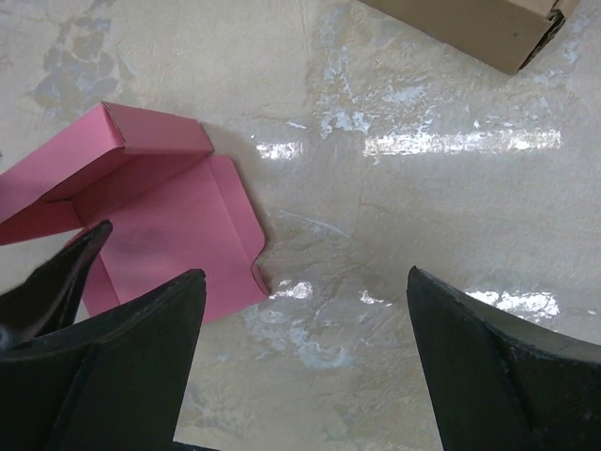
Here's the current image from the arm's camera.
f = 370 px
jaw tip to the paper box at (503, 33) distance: 136 mm
